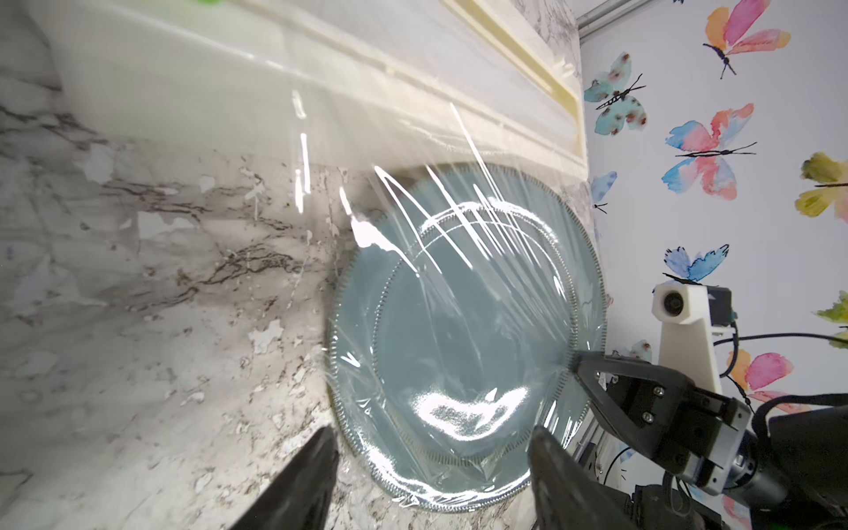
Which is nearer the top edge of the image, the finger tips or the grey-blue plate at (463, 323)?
the grey-blue plate at (463, 323)
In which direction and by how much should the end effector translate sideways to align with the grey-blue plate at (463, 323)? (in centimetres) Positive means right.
2
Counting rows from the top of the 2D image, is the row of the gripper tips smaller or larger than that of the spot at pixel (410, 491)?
smaller
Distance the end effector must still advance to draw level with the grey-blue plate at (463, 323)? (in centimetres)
9
